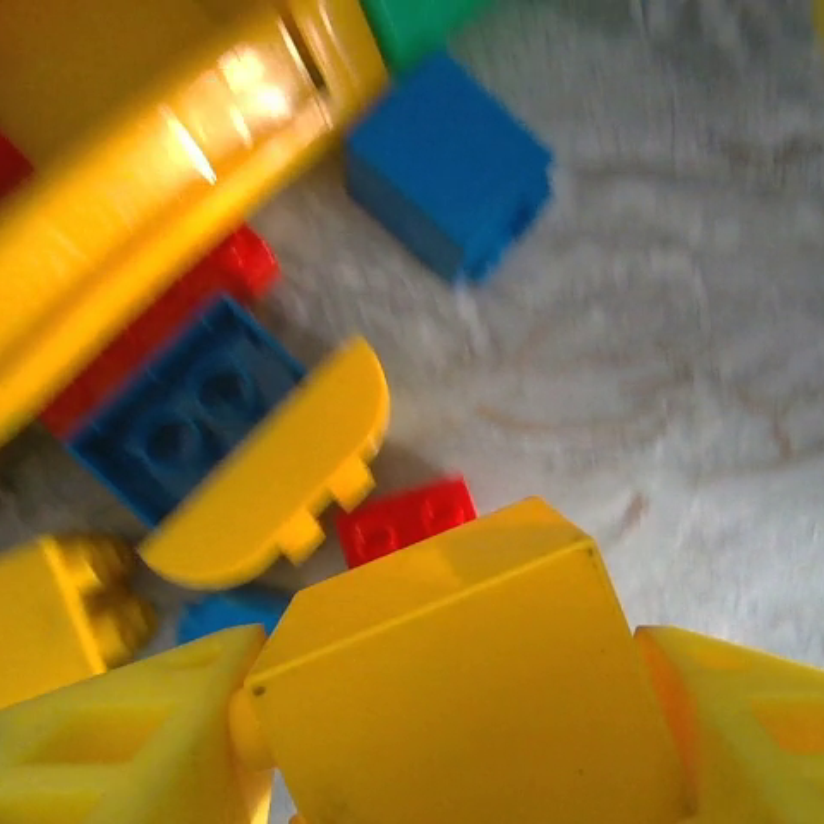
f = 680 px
The distance from the camera to the yellow lego @ <452, 625> is 7 cm.
The width of the blue block @ <445, 163> is 4 cm.
The image puts the blue block @ <445, 163> at a depth of 15 cm.
